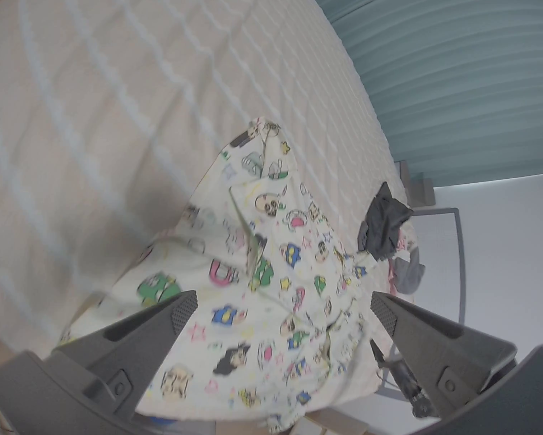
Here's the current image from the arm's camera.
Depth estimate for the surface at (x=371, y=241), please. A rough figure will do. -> Close to 61 cm.
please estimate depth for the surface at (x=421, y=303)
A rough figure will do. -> 98 cm, roughly.
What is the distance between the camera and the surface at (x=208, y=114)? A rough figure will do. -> Depth: 24 cm.
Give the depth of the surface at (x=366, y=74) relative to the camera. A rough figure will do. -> The camera is 99 cm from the surface at (x=366, y=74).
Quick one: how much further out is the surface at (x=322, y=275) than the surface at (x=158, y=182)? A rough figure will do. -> Looks like 21 cm.
